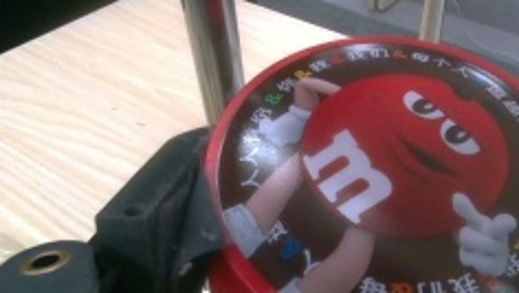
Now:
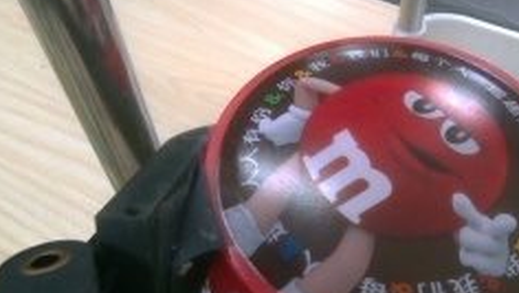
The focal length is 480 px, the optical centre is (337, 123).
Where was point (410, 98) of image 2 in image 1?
moved
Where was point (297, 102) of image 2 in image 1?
moved
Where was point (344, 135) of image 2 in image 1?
moved
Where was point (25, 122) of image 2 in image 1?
[102, 155]
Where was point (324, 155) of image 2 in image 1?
moved
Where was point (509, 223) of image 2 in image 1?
moved
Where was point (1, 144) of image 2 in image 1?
[84, 173]
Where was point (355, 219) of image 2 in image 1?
moved
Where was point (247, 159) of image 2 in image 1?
moved
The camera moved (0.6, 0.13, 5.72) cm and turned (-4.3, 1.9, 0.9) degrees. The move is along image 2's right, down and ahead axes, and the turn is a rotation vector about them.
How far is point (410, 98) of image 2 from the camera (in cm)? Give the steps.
Same point in image 1: it moved, so can't triangulate
Depth by eye ≈ 9.0 cm
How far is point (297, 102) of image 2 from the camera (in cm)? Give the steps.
Same point in image 1: it moved, so can't triangulate
Depth by eye ≈ 9.0 cm
